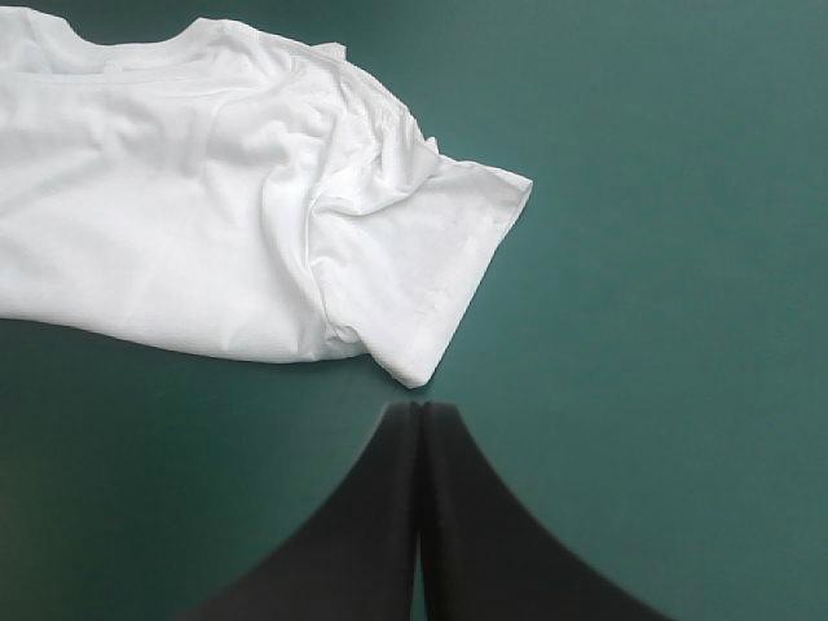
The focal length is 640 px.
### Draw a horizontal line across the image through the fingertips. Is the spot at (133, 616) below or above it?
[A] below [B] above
[A] below

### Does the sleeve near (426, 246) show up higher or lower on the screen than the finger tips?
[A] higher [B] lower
[A] higher

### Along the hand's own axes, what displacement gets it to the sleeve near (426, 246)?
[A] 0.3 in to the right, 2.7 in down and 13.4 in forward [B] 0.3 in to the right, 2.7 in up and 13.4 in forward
[A] 0.3 in to the right, 2.7 in down and 13.4 in forward

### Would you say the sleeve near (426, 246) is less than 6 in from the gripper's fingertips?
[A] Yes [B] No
[B] No

